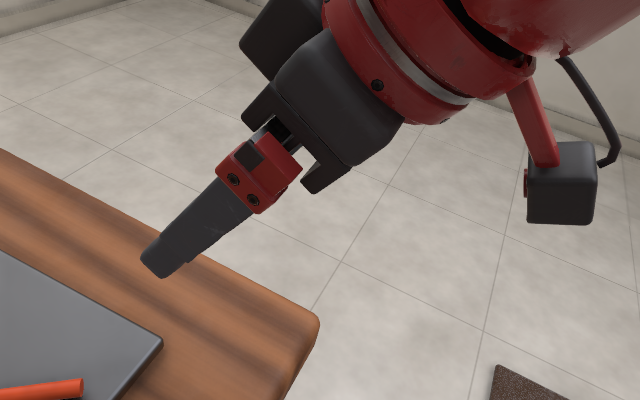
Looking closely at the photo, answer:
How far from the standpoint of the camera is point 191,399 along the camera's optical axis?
32.3 cm

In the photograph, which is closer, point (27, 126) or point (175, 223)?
point (175, 223)

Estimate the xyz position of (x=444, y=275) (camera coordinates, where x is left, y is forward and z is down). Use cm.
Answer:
(-43.2, 152.3, 26.2)

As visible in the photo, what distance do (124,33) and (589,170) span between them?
108.70 inches

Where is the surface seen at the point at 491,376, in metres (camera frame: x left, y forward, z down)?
(-0.494, 1.265, 0.509)

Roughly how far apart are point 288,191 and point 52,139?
0.94 m

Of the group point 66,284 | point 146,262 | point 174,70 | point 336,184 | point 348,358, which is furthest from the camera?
point 174,70

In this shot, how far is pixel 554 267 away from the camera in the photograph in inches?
64.73

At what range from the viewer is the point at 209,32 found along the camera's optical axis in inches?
104.71

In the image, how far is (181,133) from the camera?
6.136ft

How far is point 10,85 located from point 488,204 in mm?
2134

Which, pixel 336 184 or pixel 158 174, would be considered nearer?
pixel 158 174

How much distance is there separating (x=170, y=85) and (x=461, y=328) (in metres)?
1.70

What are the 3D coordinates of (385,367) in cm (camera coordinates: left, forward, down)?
(-18.4, 123.1, 47.0)

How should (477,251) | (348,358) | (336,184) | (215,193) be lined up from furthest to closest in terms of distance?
1. (336,184)
2. (477,251)
3. (348,358)
4. (215,193)

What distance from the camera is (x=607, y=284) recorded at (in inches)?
63.95

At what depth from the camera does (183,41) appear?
2.51m

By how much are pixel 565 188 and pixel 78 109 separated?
2.09m

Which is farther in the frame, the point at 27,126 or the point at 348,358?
the point at 27,126

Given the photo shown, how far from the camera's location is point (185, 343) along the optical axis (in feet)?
1.16

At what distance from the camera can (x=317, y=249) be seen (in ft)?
4.96

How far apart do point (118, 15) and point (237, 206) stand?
2.95m

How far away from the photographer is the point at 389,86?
13.1 centimetres
